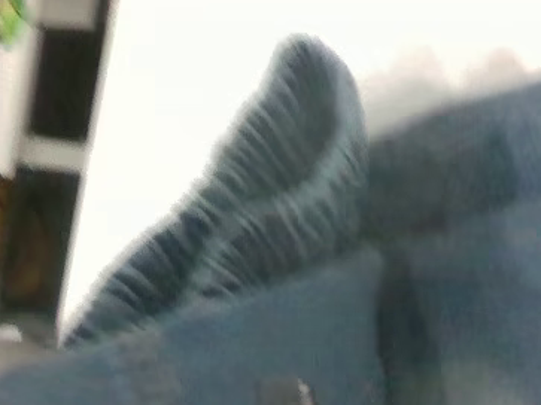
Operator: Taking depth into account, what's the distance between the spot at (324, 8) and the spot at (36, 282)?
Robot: Approximately 5.6 ft.
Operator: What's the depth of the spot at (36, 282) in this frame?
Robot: 6.8 ft.
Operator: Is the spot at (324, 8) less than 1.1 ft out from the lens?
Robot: no
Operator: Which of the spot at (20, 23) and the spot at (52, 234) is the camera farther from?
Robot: The spot at (52, 234), it's more distant.
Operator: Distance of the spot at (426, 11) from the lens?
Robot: Around 1.4 ft.
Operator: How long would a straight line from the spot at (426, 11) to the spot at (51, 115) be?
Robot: Just about 4.7 ft.
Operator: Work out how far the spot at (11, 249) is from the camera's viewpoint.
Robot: The camera is 6.6 ft from the spot at (11, 249).
